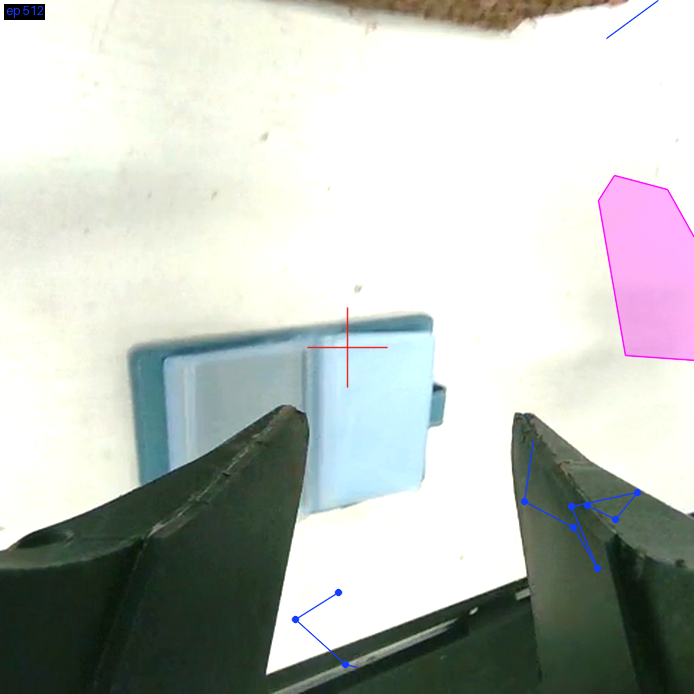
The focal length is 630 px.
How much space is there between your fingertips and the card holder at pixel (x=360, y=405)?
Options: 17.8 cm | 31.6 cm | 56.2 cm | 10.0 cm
17.8 cm
